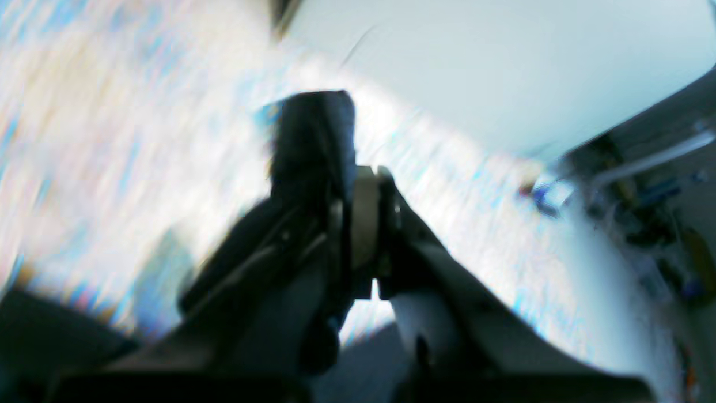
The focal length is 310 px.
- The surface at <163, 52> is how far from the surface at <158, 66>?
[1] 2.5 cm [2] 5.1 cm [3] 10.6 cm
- 1
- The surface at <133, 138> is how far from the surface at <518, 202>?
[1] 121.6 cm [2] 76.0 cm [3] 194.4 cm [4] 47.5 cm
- 2
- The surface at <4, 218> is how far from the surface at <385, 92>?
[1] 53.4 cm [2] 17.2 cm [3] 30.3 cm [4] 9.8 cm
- 1
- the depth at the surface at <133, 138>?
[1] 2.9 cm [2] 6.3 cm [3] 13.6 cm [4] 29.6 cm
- 4
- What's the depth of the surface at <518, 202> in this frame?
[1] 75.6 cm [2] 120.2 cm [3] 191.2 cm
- 1
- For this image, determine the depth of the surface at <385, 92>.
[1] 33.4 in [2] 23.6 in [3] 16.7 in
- 2
